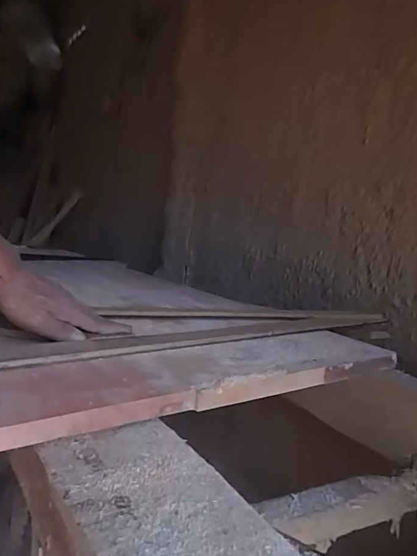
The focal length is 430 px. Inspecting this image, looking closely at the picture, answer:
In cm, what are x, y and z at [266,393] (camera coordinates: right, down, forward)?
(6.2, 12.4, 45.2)

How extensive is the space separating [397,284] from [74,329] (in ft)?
2.22

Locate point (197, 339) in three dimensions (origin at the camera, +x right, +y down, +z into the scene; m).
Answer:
(-0.016, 0.081, 0.562)

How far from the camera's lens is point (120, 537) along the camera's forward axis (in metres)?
0.28

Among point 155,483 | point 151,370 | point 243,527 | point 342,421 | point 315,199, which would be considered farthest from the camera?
point 315,199

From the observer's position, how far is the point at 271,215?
123.9cm

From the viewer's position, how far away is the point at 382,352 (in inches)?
23.27

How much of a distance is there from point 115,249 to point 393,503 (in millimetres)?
1723

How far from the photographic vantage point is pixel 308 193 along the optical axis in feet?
3.73

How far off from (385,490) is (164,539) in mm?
430

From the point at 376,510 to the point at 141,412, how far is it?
39.3 cm

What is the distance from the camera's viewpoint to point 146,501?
314mm

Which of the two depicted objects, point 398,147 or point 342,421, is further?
point 398,147

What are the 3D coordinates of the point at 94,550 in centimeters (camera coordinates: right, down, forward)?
(-7.3, 17.5, 26.5)

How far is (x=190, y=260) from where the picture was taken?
1.50 m

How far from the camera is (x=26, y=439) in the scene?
0.32m

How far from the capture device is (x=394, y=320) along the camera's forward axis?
2.954 ft

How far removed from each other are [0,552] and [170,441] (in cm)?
100.3

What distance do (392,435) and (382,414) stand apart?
0.113 ft

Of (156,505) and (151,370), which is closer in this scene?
(156,505)

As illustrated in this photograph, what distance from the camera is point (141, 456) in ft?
1.23

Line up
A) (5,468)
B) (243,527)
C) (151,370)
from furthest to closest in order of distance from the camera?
(5,468) > (151,370) > (243,527)

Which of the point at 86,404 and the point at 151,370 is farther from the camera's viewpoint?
the point at 151,370
